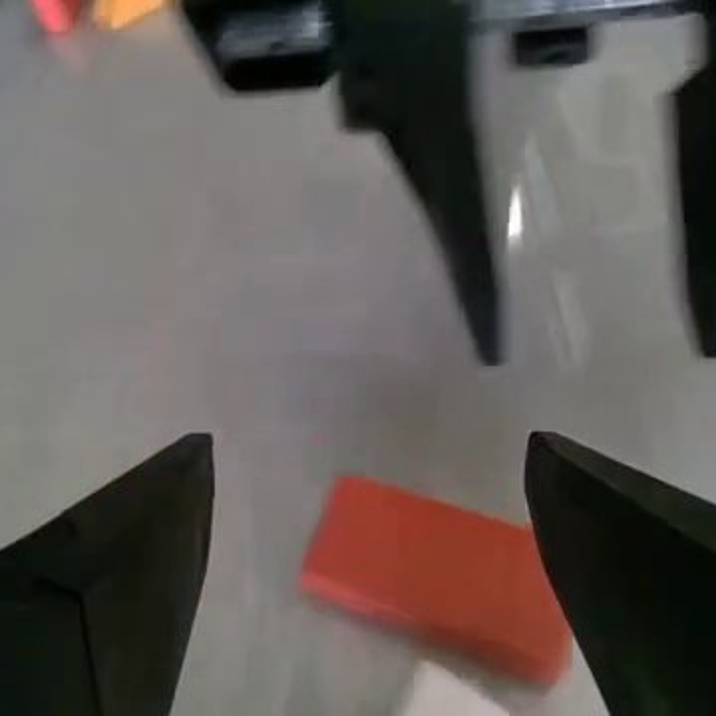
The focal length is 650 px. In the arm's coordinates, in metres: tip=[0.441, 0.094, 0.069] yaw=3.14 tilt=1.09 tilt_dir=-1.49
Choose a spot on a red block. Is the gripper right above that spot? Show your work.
Red block: at (418, 563)
Where the gripper would land: (382, 594)
Gap right in the picture: about 0.009 m
Gap up in the picture: about 0.007 m
Picture right, in the arm's axes = (cos(yaw), sin(yaw)) = (cos(3.14), sin(3.14)) = (-1.000, 0.002)
Picture up, in the arm's axes = (-sin(yaw), cos(yaw)) = (-0.002, -1.000)
Move = gap right * picture right + gap up * picture up = 0.009 * (-1.000, 0.002) + 0.007 * (-0.002, -1.000) = (-0.009, -0.007) m
New position = tip + move = (0.441, 0.094) + (-0.009, -0.007) = (0.432, 0.087) m
Length of the move = sqrt((-0.009)^2 + (-0.007)^2) = 0.011 m
Lined up (within 0.02 m)? 0.011 < 0.02, so yes
